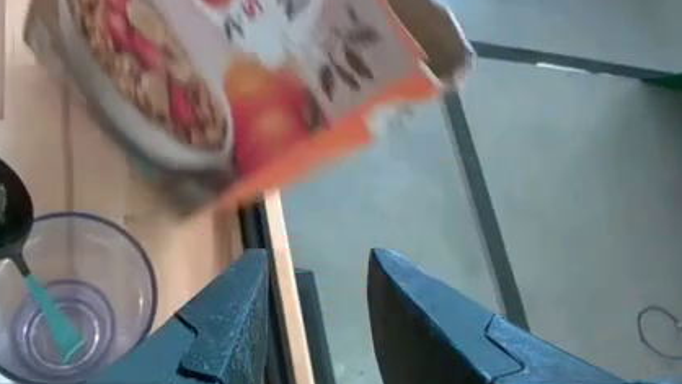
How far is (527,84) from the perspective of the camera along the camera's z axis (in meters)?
2.161

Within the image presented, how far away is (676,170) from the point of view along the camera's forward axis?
2378 millimetres

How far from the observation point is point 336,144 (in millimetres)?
290

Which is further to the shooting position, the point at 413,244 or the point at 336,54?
the point at 413,244

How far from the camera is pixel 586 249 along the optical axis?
76.36 inches

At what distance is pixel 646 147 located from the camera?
234.9 centimetres

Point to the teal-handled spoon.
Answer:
(57, 327)

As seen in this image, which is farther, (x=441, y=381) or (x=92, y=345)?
(x=92, y=345)

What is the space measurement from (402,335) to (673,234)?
8.074 ft

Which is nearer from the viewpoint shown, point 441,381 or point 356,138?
point 441,381

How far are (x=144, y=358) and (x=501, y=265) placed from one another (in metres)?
1.761

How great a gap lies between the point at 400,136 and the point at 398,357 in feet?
5.488

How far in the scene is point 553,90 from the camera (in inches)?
87.65

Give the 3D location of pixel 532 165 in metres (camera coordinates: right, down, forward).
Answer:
(0.679, -0.094, 1.984)

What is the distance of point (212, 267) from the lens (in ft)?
1.424

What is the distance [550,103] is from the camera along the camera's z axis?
2.181m

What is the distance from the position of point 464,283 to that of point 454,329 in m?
1.613

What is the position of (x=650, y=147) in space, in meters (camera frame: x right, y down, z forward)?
(1.281, -0.184, 2.361)
